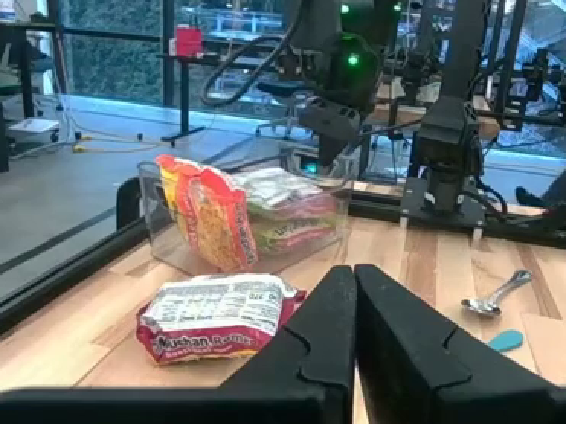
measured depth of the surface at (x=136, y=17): 4697 mm
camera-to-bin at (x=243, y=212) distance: 505 mm
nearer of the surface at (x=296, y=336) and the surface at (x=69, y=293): the surface at (x=296, y=336)
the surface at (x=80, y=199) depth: 3141 mm
